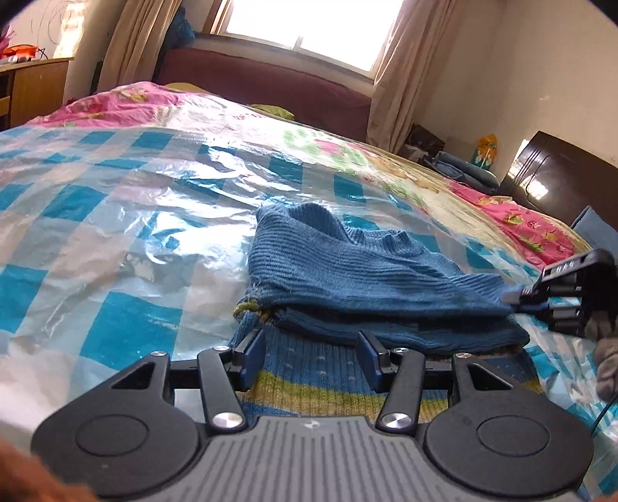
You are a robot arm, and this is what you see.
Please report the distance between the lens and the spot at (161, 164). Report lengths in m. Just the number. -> 0.311
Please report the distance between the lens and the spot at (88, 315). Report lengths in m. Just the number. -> 0.136
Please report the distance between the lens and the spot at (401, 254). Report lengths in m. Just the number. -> 0.335
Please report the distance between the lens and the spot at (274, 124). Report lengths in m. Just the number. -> 0.774
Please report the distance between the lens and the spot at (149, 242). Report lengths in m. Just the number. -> 0.203
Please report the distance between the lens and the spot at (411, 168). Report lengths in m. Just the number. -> 1.071
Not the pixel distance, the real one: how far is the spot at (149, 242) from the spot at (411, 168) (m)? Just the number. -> 1.089
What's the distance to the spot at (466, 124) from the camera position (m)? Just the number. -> 1.795
